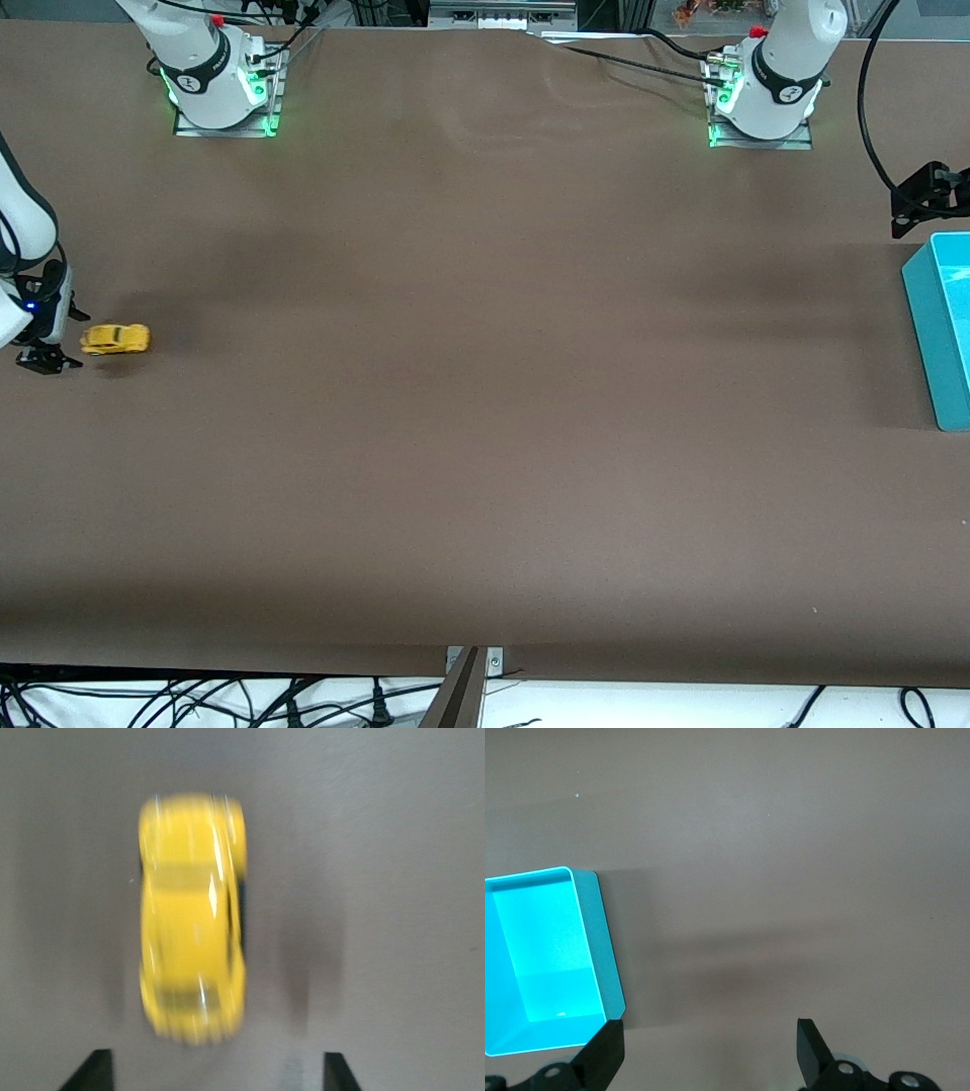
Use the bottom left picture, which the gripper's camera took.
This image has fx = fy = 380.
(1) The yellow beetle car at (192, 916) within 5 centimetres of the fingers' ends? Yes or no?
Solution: no
